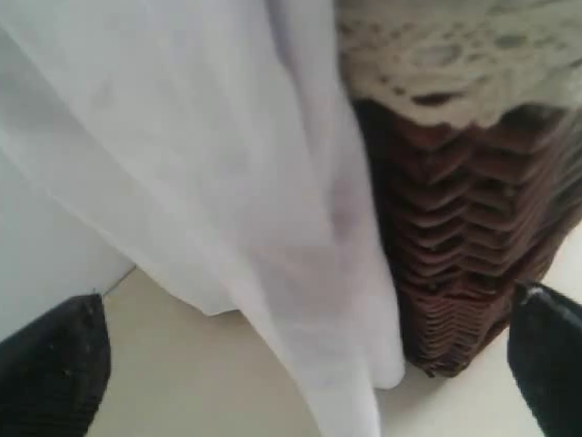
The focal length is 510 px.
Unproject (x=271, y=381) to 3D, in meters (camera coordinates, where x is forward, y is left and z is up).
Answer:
(0.379, 0.014, -0.118)

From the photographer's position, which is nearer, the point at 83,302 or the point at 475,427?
the point at 83,302

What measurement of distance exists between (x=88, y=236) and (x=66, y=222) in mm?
27

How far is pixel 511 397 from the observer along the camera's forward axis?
1.108 feet

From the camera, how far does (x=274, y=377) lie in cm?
38.0

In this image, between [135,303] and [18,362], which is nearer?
[18,362]

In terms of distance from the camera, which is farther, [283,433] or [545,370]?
[283,433]

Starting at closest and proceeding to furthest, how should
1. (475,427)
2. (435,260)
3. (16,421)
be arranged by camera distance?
(16,421) → (435,260) → (475,427)

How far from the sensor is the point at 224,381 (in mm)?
385

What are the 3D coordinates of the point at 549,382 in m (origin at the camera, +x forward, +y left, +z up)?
(0.103, -0.051, -0.032)

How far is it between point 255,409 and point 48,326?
0.965 feet

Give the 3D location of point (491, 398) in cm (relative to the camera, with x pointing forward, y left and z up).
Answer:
(34.0, -13.0, -11.6)

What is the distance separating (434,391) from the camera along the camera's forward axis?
35.0cm

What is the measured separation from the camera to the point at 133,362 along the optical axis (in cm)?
40.6

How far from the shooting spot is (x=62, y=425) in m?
0.103

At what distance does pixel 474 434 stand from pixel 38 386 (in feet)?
1.006

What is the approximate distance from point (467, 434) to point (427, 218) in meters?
0.264

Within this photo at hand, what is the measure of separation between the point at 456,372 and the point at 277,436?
0.129m

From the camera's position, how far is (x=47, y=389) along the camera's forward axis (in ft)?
0.319

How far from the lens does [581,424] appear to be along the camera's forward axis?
9.4cm

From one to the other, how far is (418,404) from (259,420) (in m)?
0.110

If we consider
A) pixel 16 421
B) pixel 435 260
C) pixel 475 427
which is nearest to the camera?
pixel 16 421

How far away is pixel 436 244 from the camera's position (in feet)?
0.449
